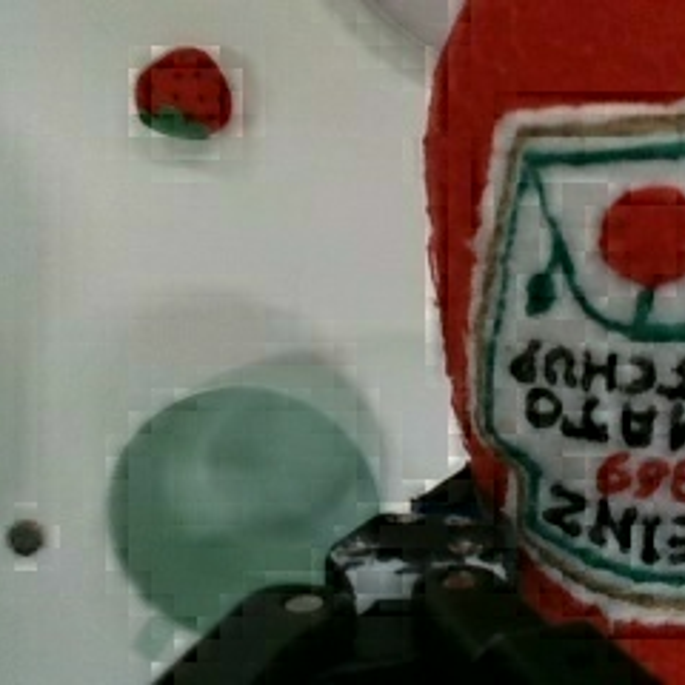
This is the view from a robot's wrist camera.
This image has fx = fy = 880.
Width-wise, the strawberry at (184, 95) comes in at 5 centimetres.
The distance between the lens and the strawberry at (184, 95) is 43 centimetres.
